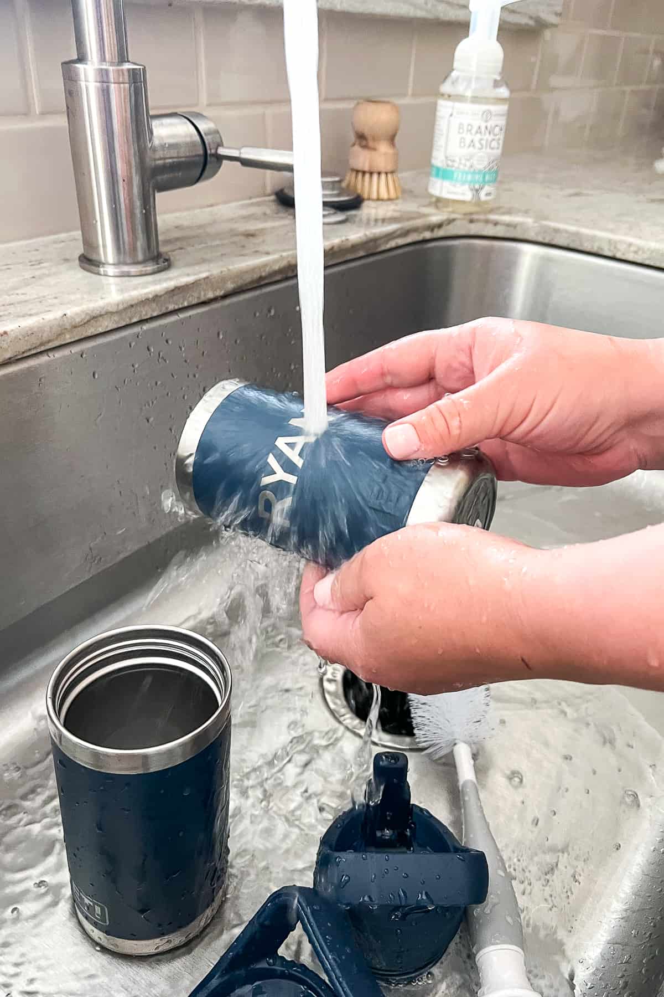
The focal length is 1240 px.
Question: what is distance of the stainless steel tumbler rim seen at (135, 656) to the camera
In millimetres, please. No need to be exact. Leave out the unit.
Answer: 552

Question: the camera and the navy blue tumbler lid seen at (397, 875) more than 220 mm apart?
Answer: Yep

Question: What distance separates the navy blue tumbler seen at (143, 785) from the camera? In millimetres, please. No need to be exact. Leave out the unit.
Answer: 489

